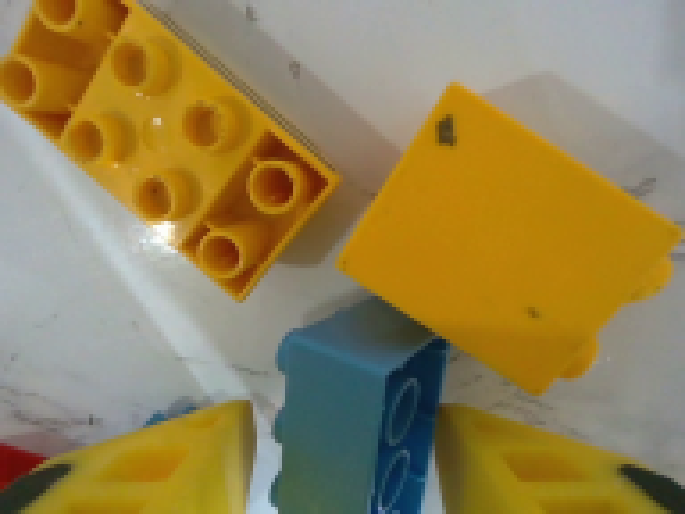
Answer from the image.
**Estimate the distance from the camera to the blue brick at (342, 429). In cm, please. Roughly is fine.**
7 centimetres

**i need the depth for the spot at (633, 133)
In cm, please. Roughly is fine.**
8 centimetres

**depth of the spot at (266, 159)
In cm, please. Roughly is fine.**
7 centimetres

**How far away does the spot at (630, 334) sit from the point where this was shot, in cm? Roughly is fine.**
9 centimetres

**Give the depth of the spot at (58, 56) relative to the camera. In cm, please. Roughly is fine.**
8 centimetres

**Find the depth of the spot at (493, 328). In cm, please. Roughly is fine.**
6 centimetres

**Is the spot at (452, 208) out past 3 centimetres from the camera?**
yes

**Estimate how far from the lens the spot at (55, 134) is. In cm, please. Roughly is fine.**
8 centimetres

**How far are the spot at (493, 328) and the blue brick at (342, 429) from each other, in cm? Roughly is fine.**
3 centimetres

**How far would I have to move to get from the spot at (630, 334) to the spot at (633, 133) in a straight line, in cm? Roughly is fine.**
4 centimetres

